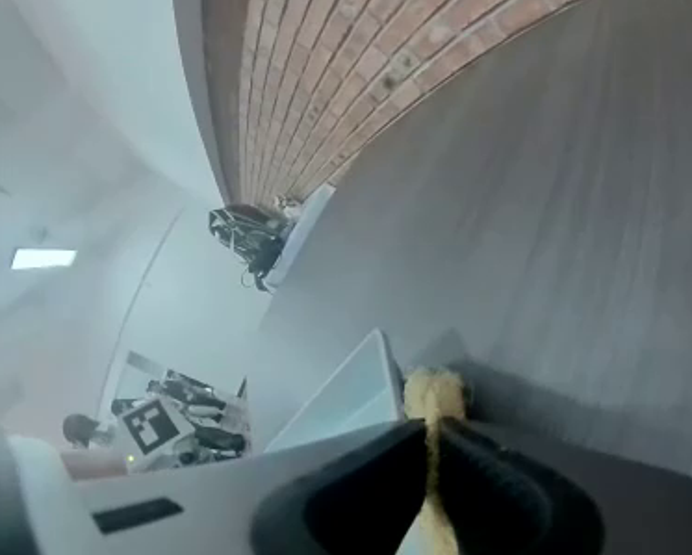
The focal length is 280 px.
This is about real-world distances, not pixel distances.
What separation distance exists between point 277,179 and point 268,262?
27.93 inches

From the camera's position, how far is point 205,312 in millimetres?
4243

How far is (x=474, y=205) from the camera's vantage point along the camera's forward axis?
0.214 metres

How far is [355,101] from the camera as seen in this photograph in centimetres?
77.0

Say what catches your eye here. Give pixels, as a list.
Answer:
- sponge (435, 457)

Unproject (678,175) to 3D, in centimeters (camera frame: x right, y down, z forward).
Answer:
(15.5, -5.3, 6.9)

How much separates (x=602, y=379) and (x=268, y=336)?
0.689 metres

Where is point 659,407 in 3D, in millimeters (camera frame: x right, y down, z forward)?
(106, 48, 53)

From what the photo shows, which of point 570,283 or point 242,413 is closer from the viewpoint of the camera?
point 570,283

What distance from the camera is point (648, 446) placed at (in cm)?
5.1

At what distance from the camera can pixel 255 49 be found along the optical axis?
764 millimetres

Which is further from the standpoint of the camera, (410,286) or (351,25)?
(351,25)

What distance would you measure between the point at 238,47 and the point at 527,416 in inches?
45.81

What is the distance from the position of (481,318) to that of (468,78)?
475 millimetres

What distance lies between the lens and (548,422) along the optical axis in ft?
0.294

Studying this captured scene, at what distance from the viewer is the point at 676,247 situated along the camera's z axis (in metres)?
0.065

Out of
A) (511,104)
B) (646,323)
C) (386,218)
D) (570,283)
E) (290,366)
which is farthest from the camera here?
(290,366)

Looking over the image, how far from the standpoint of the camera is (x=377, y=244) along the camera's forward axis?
14.11 inches
